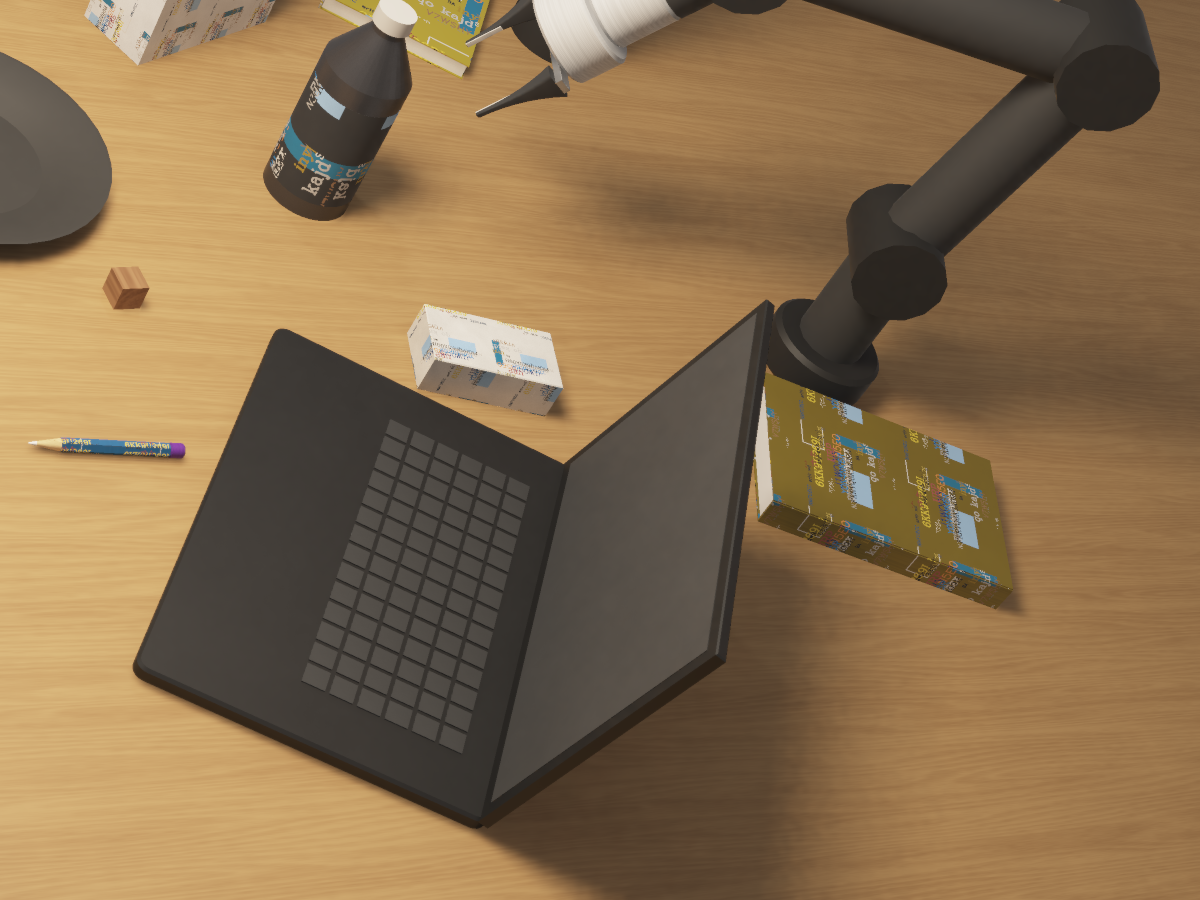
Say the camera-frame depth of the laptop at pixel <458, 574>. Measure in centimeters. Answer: 154cm.
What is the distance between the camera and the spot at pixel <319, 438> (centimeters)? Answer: 157cm.
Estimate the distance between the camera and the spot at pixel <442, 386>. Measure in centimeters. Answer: 167cm.
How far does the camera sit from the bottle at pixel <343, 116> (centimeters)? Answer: 168cm.
